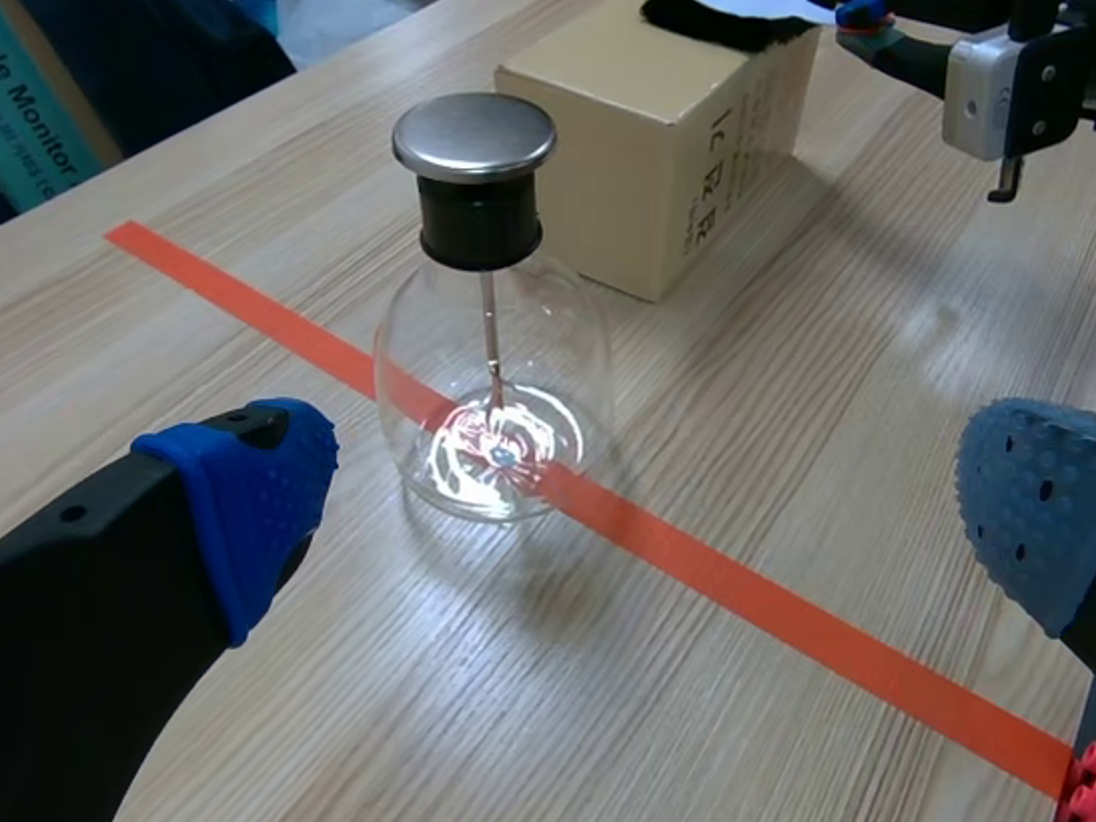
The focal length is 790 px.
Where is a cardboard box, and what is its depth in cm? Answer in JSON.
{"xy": [674, 125], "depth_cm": 33.7}
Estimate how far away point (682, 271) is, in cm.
42.4
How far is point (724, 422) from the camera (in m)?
0.358
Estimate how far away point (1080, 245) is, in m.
0.440
